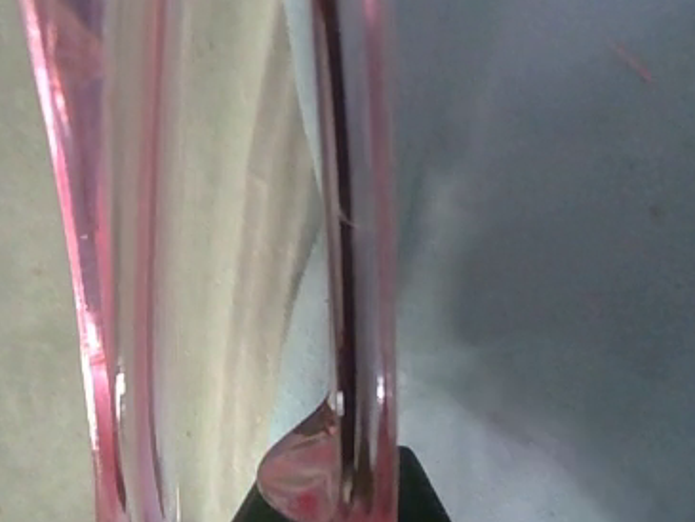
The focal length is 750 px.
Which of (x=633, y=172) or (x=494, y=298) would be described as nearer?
(x=633, y=172)

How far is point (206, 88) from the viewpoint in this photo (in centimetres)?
9.6

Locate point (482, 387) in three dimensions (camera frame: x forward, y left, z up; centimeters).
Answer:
(11.1, -2.0, -1.9)

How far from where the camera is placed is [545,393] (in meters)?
0.10

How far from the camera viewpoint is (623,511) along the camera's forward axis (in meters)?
0.10

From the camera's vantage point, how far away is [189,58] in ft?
0.31

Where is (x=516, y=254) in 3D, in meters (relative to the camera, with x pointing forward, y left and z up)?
(0.100, -0.023, 0.001)

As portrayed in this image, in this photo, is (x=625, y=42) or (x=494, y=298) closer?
(x=625, y=42)

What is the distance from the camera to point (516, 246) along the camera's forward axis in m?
0.10

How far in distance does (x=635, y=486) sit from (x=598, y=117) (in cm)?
4.7

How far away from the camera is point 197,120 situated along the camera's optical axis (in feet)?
0.33

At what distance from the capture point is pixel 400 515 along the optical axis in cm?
7.6

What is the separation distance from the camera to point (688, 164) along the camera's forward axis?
0.08 metres

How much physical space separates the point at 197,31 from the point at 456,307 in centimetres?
5.3

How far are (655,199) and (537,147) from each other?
1.6cm

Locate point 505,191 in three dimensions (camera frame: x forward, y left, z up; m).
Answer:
(0.099, -0.021, 0.009)

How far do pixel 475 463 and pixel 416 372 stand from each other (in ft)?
0.05

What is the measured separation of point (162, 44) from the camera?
0.309 feet
